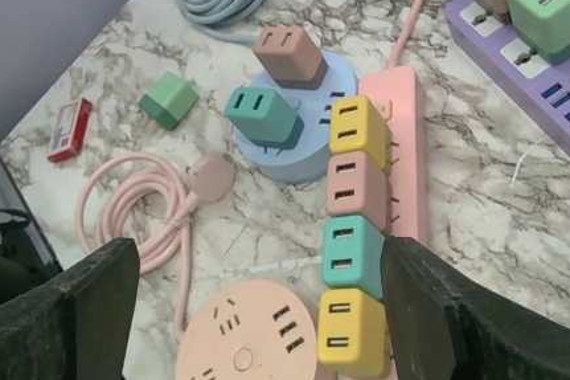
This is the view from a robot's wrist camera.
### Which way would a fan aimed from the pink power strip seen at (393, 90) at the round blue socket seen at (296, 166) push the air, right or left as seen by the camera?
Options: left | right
left

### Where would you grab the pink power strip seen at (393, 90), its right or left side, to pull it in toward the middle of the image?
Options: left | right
left

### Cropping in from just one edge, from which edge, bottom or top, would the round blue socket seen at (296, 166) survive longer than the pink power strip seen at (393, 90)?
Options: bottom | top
top

